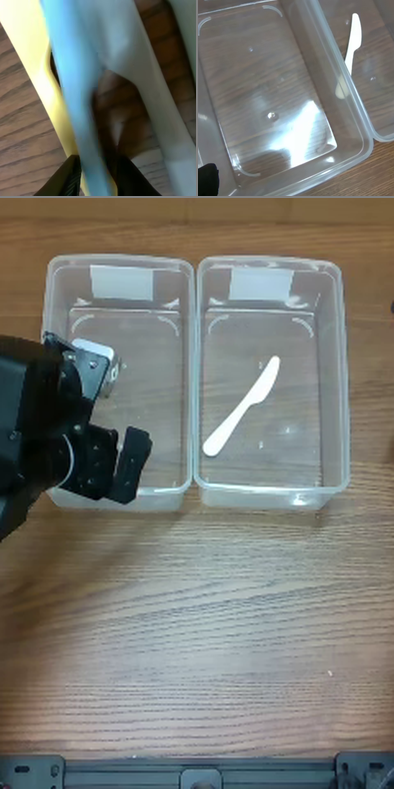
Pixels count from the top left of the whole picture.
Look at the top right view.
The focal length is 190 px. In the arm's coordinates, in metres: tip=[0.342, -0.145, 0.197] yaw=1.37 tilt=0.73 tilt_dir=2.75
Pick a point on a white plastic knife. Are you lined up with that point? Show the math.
White plastic knife: at (348, 51)
Where the gripper would land if it went straight down: (291, 162)
Offset right in the picture: about 0.096 m
Offset up in the picture: about 0.192 m
Picture right, in the arm's axes = (cos(yaw), sin(yaw)) = (cos(1.37), sin(1.37)) = (0.199, 0.980)
Picture up, in the arm's axes = (-sin(yaw), cos(yaw)) = (-0.980, 0.199)
Move = offset right * picture right + offset up * picture up = 0.096 * (0.199, 0.980) + 0.192 * (-0.980, 0.199) = (-0.169, 0.132) m
Target = tip + move = (0.342, -0.145) + (-0.169, 0.132) = (0.173, -0.013) m
Length of the move = sqrt((-0.169)^2 + 0.132^2) = 0.214 m
Lined up (within 0.02 m)? 0.214 >= 0.02, so no
